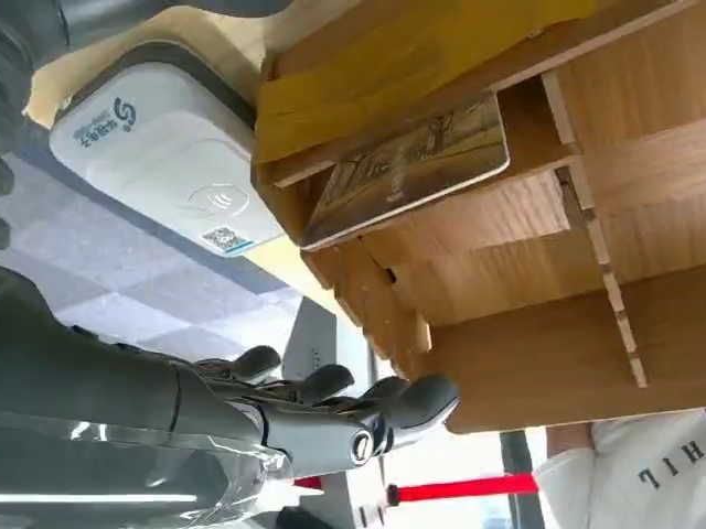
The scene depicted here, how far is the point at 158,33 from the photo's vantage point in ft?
0.629

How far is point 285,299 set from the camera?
222.0 centimetres

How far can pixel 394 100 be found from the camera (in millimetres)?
158

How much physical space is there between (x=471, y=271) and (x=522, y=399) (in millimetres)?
69

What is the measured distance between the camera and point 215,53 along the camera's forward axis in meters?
0.203

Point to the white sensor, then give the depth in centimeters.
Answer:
[164,165], 21.9 centimeters

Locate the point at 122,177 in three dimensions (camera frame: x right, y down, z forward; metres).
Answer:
(-0.111, -0.042, 0.224)

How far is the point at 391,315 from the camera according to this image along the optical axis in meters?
0.251

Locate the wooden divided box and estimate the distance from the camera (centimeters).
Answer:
[656,254], 22.7 centimeters

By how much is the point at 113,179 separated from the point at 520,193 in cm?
18.4

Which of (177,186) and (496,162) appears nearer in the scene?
(496,162)

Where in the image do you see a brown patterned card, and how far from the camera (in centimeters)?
(407,165), 12.9 centimeters

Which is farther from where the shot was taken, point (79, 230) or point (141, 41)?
point (79, 230)

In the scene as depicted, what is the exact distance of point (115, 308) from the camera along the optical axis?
2163 millimetres

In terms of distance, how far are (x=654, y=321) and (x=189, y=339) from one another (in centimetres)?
259.8

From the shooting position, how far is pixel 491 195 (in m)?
0.193

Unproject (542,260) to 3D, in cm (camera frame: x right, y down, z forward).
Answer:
(9.2, -0.2, 23.7)

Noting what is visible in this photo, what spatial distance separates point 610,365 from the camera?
23.0cm

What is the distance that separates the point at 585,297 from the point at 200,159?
0.203m
